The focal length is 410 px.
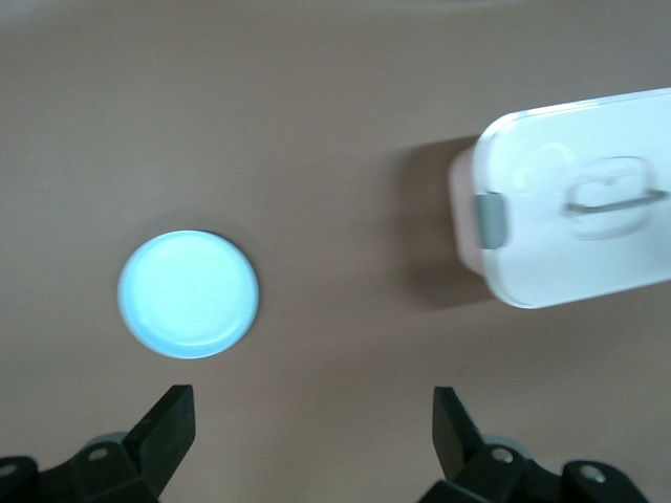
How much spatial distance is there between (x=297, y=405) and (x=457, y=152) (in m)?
0.461

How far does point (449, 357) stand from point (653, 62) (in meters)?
0.567

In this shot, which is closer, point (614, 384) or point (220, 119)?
point (220, 119)

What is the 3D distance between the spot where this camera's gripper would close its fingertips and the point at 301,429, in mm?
522

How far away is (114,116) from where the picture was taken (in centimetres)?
54.7

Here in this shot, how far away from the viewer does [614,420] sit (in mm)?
713

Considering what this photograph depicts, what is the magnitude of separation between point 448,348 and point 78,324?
0.557 metres

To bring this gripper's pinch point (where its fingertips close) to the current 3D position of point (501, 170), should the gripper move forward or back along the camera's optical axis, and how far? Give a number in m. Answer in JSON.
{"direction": "forward", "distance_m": 0.302}

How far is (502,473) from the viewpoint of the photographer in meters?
0.098

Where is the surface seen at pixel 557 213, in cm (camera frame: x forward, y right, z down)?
(48.1, 26.0, -5.1)

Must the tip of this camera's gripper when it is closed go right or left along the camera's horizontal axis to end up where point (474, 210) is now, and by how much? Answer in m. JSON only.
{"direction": "right", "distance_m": 0.170}

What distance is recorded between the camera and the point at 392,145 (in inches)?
23.63

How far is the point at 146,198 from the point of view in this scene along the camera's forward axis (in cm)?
56.6

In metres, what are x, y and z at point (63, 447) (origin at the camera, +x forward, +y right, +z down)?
(0.595, -0.407, 0.284)

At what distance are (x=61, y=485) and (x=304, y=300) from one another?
514 millimetres

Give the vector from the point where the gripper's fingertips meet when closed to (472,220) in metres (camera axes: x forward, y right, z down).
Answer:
(0.370, 0.186, -0.109)

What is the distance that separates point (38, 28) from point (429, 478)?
0.875 meters

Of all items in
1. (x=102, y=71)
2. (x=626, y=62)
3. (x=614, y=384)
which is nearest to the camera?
(x=102, y=71)

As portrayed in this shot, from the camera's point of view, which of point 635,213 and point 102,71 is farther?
point 102,71

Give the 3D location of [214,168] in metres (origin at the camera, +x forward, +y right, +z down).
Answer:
(0.573, -0.176, -0.124)

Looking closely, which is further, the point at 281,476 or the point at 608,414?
the point at 608,414

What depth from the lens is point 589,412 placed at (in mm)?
704

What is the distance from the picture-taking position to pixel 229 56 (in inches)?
21.88

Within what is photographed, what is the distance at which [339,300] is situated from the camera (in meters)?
0.621

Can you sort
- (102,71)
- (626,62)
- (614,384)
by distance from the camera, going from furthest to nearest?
(614,384), (626,62), (102,71)

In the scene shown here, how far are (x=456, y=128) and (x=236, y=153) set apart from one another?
1.073 feet

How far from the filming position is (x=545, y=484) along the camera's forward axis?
0.329 feet
